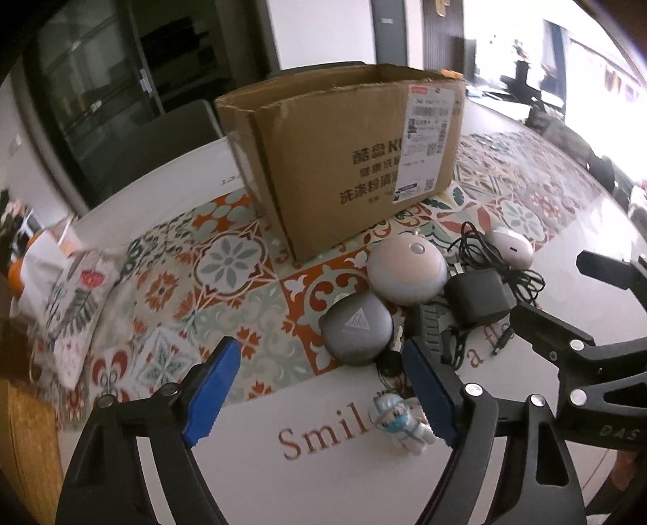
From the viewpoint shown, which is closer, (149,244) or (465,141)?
(149,244)

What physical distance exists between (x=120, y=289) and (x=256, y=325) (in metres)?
0.230

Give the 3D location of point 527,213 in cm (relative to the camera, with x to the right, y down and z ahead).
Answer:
(29.8, -8.8, 25.9)

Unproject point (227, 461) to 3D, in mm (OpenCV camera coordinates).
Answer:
(-74, 148, 145)

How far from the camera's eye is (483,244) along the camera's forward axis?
21.0 cm

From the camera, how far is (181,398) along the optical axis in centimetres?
6.1

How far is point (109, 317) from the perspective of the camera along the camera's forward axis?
9.43 inches

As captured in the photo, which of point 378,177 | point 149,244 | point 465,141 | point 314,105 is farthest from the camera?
point 465,141

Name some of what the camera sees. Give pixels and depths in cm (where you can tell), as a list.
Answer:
- floral tissue pouch (69, 295)
- dark grey round case (356, 327): 17.4 cm
- small figurine keychain (398, 422): 13.2 cm
- open cardboard box (356, 162): 18.7 cm
- woven box (24, 444)

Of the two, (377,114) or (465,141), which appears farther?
(465,141)

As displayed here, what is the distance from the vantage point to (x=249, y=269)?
0.836 feet

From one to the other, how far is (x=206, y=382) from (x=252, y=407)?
0.123 m

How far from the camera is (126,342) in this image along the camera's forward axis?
8.49 inches

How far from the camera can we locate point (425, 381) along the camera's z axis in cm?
7.7

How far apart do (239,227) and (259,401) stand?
209 mm

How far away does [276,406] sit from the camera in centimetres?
17.1

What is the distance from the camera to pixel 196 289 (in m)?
0.248

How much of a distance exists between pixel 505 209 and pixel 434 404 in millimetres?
324
